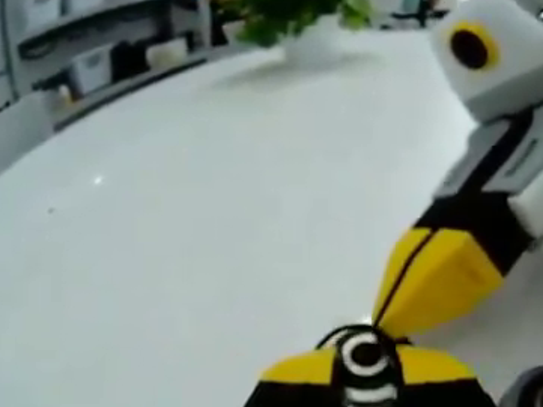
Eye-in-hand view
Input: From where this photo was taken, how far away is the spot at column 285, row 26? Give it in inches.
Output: About 25.6 inches.
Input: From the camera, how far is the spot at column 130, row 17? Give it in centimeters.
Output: Its depth is about 211.8 centimeters.
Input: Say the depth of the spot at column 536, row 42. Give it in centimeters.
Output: That's 8.8 centimeters.
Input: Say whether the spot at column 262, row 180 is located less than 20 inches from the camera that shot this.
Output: Yes.
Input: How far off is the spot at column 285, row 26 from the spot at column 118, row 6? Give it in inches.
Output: Around 64.4 inches.
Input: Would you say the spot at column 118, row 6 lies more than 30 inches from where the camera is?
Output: Yes.
